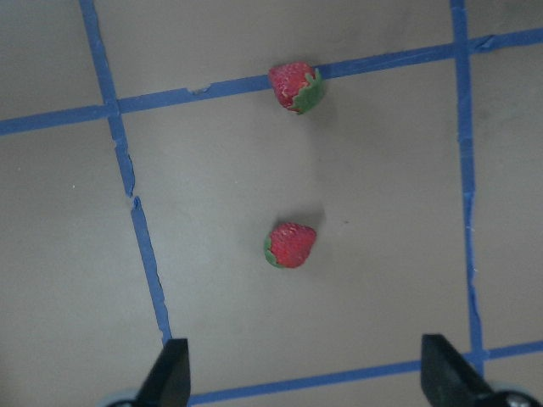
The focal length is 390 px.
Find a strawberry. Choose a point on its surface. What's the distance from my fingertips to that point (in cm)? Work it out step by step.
Where the fingertips would meet: pixel (302, 346), depth ≈ 16.0 cm
Strawberry: pixel (299, 88), depth ≈ 24.6 cm
Forward = object depth - fingertip depth = 24.6 - 16.0 = 8.6 cm
Right of the fingertips ≈ 0.4 cm
Down from the fingertips ≈ -13.0 cm
Straight-line distance = sqrt(forward^2 + right^2 + down^2) = sqrt(8.6^2 + 0.4^2 + (-13.0)^2) = 15.6 cm
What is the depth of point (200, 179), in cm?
28.5
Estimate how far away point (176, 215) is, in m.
0.291
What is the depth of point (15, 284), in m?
0.300
